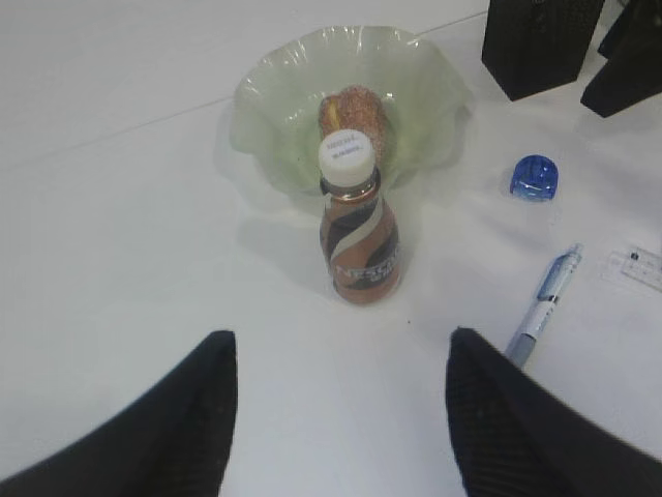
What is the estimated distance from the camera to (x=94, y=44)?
0.654m

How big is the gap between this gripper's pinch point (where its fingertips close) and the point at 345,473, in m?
0.262

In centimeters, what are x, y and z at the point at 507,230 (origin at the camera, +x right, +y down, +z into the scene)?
(14.8, -0.1, 43.1)

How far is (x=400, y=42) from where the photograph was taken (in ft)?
1.667

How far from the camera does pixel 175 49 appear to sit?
2.058 feet

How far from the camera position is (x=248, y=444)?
36.6 cm

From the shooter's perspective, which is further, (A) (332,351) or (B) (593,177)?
(B) (593,177)

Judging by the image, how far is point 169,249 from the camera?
467mm

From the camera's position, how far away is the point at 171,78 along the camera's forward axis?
59.8cm

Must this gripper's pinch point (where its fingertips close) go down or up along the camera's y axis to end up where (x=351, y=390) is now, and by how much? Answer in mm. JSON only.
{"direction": "down", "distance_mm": 85}

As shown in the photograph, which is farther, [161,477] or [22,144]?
[22,144]

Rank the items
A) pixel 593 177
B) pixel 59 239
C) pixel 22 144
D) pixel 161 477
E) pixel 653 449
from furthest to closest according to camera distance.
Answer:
1. pixel 22 144
2. pixel 59 239
3. pixel 593 177
4. pixel 653 449
5. pixel 161 477

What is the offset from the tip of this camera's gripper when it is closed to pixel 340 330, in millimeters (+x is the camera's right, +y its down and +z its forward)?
(4, 46, 281)

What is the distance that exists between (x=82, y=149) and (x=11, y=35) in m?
0.275

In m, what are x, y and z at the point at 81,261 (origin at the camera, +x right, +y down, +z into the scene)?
(-0.232, 0.027, 0.473)

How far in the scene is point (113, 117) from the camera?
22.62 inches

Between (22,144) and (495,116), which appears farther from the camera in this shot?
(22,144)

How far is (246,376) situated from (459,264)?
0.192m

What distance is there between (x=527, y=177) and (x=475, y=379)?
0.374m

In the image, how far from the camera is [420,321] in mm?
397

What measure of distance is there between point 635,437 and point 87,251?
46.5cm

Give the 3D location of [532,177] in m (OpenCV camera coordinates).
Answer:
(0.171, -0.046, 0.437)

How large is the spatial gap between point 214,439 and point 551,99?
498mm

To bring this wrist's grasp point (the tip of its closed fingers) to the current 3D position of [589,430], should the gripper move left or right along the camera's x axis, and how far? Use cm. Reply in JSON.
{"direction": "right", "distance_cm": 3.7}

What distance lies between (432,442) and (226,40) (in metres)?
0.505

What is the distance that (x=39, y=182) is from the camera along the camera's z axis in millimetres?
534

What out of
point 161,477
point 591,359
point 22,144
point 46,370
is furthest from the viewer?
point 22,144
